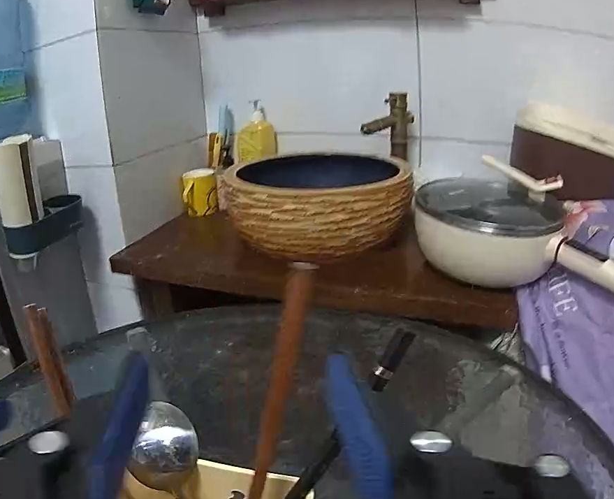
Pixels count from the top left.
Tell me the distance from the viewpoint to the steel spoon at (165, 446). In cm, please. Number only.
=> 20.0
What's the camera depth reading for point (392, 432) in cm? Number only.
=> 8.8
Distance of point (300, 128) from the lens in cm? Number only.
=> 110.8
In this picture, how far from the camera is point (448, 10) in cm? Number only.
=> 88.1
Quick one: depth of point (542, 322) in cm? Number only.
=> 61.2
